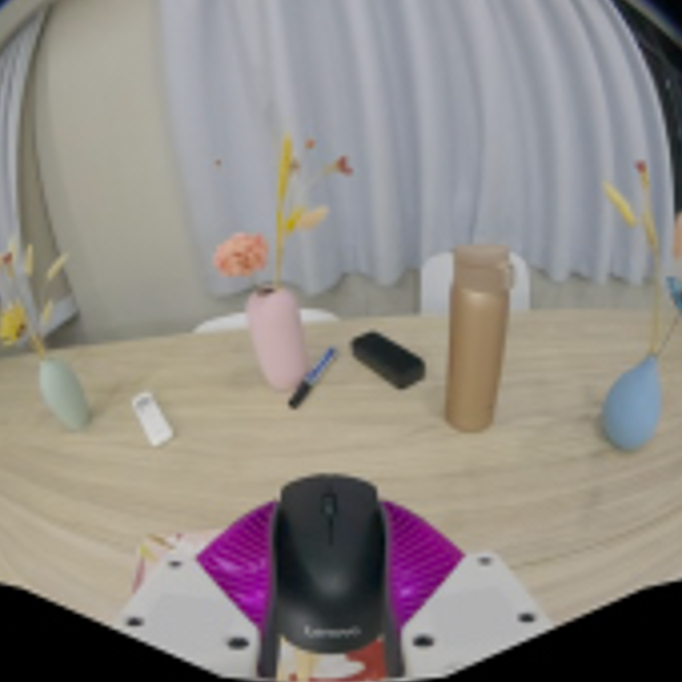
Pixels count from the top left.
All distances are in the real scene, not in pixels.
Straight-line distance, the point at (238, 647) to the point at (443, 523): 11 inches.
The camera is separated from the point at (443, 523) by 12 inches.
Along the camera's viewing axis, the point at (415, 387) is 19 inches out.
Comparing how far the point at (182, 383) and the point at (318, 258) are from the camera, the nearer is the point at (182, 383).
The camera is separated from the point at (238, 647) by 2 inches.
